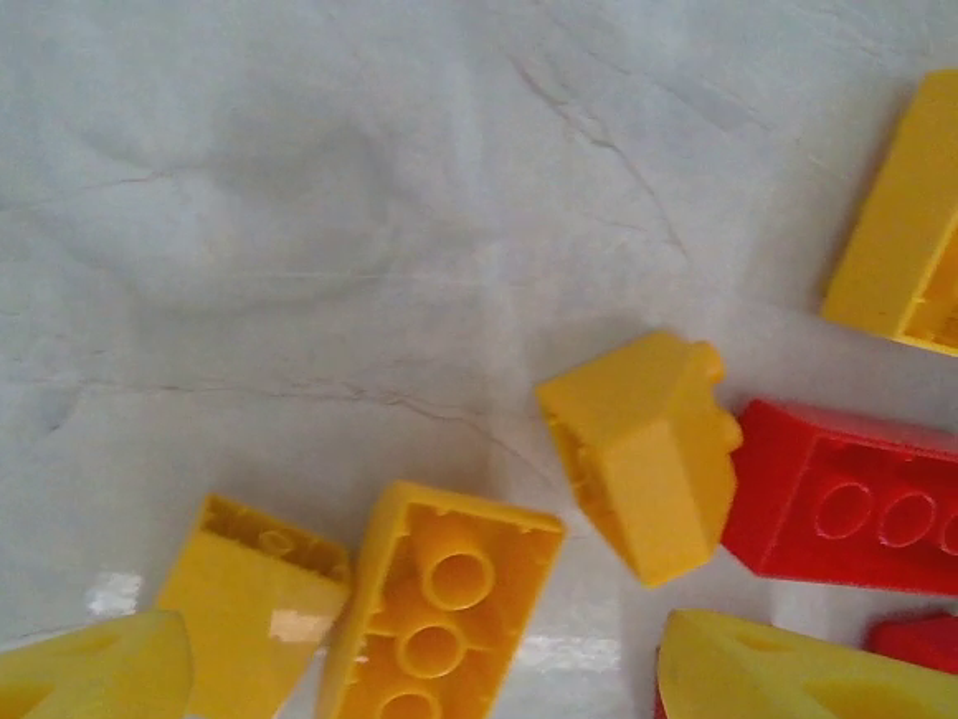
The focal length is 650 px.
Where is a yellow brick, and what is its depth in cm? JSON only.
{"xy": [644, 437], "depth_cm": 10.4}
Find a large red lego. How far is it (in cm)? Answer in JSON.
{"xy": [846, 499], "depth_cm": 12.7}
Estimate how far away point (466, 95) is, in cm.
11.3
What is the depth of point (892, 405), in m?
0.148
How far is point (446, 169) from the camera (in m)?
0.116
